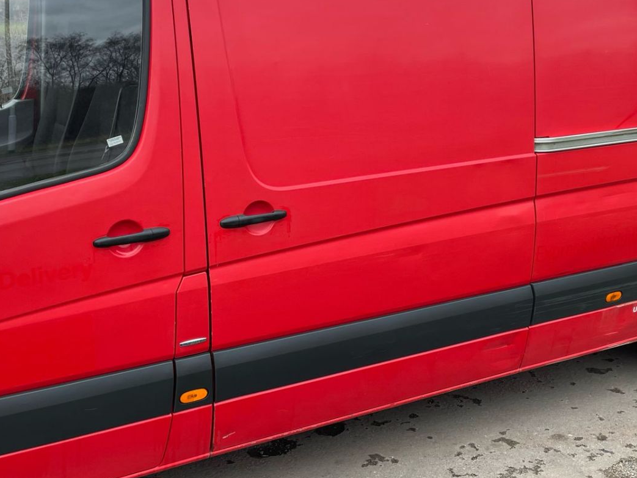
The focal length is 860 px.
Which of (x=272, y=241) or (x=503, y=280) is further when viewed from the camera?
(x=503, y=280)

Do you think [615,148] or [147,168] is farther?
[615,148]

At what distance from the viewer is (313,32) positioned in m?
3.18

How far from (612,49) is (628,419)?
1862 millimetres

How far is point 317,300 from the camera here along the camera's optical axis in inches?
132

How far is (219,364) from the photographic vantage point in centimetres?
321

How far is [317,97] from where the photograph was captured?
126 inches

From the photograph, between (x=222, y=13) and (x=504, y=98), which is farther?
(x=504, y=98)

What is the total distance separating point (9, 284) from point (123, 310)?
392 mm

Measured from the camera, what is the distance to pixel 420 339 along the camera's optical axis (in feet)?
12.0

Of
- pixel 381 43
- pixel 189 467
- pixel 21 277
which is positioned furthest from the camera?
pixel 189 467

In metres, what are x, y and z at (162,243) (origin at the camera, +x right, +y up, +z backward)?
(-0.54, -0.02, -2.98)

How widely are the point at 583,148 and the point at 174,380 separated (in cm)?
210

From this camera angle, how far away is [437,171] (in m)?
3.50

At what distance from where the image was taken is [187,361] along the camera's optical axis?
3.15 meters

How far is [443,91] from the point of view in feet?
11.4

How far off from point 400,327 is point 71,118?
158 cm

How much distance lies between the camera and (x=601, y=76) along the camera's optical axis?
3899mm

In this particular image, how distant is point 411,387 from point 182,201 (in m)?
1.41

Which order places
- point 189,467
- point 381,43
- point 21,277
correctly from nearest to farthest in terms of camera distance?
point 21,277, point 381,43, point 189,467

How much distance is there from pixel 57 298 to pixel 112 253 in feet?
0.76

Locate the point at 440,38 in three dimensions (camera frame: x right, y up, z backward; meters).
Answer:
(0.49, 0.81, -3.46)

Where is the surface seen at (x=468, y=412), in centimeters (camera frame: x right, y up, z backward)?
(78, -90, -447)
